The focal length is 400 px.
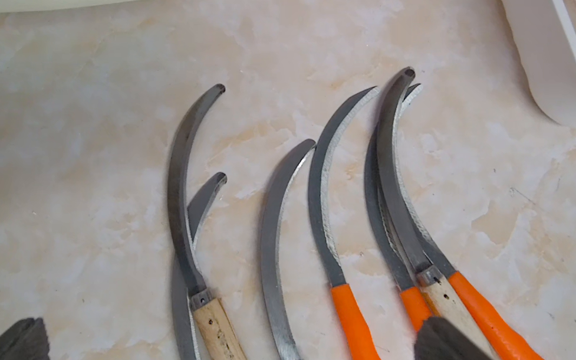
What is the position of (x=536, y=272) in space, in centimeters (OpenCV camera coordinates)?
(19.4, 6.5, 36.5)

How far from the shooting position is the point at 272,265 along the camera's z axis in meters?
0.314

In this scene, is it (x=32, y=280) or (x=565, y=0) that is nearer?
(x=32, y=280)

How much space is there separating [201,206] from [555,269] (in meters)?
0.289

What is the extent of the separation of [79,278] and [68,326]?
31 millimetres

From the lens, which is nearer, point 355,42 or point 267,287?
point 267,287

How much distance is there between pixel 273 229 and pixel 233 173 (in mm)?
53

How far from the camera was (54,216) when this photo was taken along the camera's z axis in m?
0.295

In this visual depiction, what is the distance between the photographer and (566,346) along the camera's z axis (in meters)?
0.359

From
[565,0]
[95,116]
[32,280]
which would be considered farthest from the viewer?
[565,0]

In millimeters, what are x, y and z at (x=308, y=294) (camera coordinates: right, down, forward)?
(13, 80, 326)

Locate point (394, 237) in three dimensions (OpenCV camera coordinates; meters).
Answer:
(0.083, 0.040, 0.346)

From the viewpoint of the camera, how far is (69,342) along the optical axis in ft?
0.935

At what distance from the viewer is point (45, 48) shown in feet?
1.024

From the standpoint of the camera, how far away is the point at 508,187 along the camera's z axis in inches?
14.72

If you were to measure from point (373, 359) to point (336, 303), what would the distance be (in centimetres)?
4.1

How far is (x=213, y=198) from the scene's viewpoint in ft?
1.054

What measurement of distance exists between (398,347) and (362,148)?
0.474 feet

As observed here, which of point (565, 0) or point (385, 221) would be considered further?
point (565, 0)

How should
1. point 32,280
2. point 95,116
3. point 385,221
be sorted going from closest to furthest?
point 32,280, point 95,116, point 385,221

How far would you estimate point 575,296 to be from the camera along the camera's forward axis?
0.368 meters

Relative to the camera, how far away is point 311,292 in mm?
327

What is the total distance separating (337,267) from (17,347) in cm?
26.1
